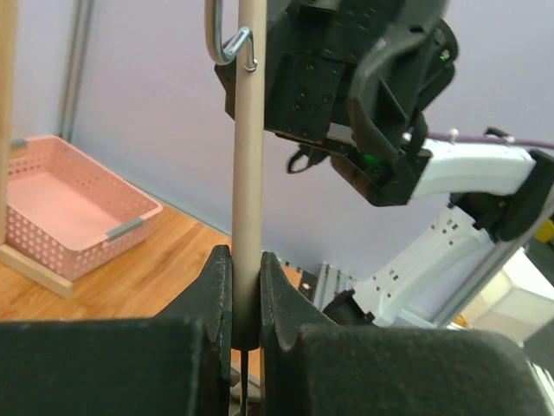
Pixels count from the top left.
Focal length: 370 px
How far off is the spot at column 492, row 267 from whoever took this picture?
80.0 centimetres
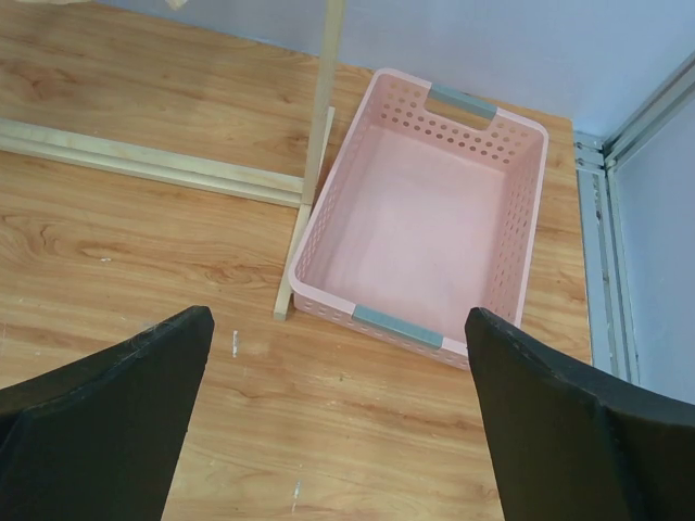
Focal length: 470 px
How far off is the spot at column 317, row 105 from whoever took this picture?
37.1 centimetres
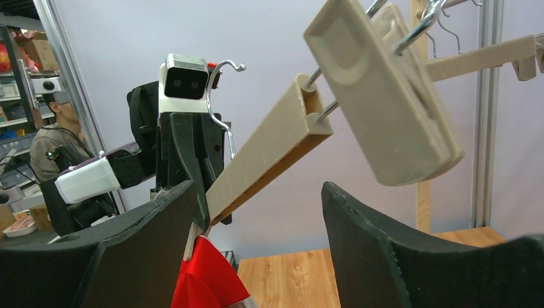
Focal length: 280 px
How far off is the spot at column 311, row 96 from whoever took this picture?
10.7 centimetres
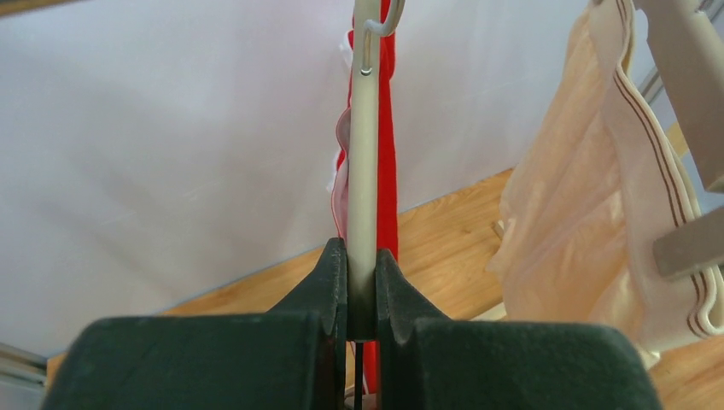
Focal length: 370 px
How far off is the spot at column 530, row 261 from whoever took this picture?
30.4 centimetres
